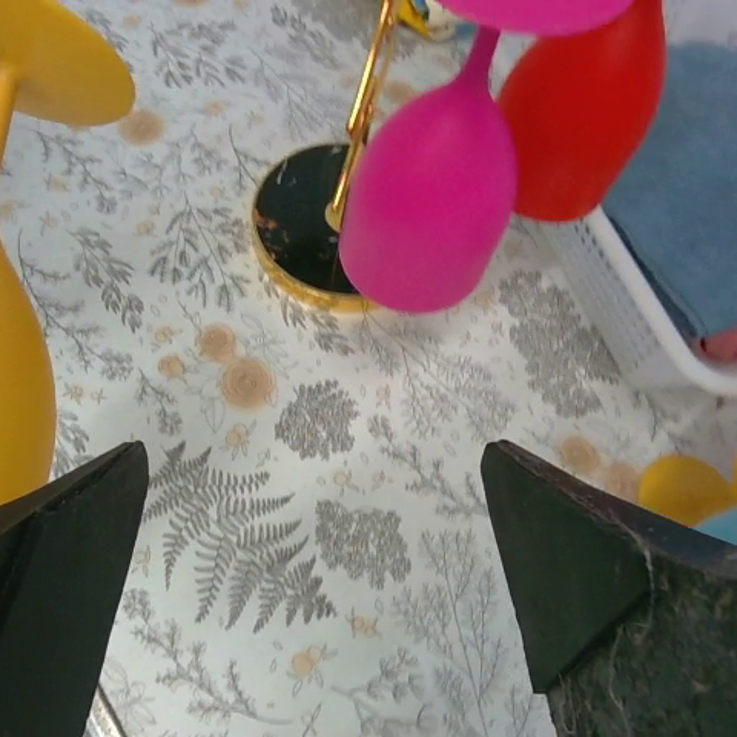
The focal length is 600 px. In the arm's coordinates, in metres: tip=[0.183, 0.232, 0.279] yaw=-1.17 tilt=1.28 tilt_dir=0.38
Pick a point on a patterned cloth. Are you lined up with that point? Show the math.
Patterned cloth: at (318, 591)
Where the gripper would land if lowered vertically: (293, 566)
Offset right in the picture: about 0.017 m
Offset up in the picture: about -0.016 m
Picture right, in the arm's axes = (cos(yaw), sin(yaw)) = (cos(-1.17), sin(-1.17)) = (0.390, -0.921)
Picture up, in the arm's axes = (-sin(yaw), cos(yaw)) = (0.921, 0.390)
Move = offset right * picture right + offset up * picture up = 0.017 * (0.390, -0.921) + (-0.016) * (0.921, 0.390) = (-0.008, -0.022) m
New position = tip + move = (0.183, 0.232) + (-0.008, -0.022) = (0.175, 0.210) m
Length of the move = sqrt((-0.008)^2 + (-0.022)^2) = 0.023 m
Lined up (within 0.02 m)? 0.023 >= 0.02, so no
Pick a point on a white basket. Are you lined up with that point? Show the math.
White basket: at (656, 360)
Where the gripper would land if lowered vertically: (293, 566)
Offset right in the picture: about 0.241 m
Offset up in the picture: about 0.129 m
Picture right, in the arm's axes = (cos(yaw), sin(yaw)) = (cos(-1.17), sin(-1.17)) = (0.390, -0.921)
Picture up, in the arm's axes = (-sin(yaw), cos(yaw)) = (0.921, 0.390)
Move = offset right * picture right + offset up * picture up = 0.241 * (0.390, -0.921) + 0.129 * (0.921, 0.390) = (0.213, -0.172) m
New position = tip + move = (0.183, 0.232) + (0.213, -0.172) = (0.396, 0.060) m
Length of the move = sqrt(0.213^2 + (-0.172)^2) = 0.274 m
Lined up (within 0.02 m)? 0.274 >= 0.02, so no
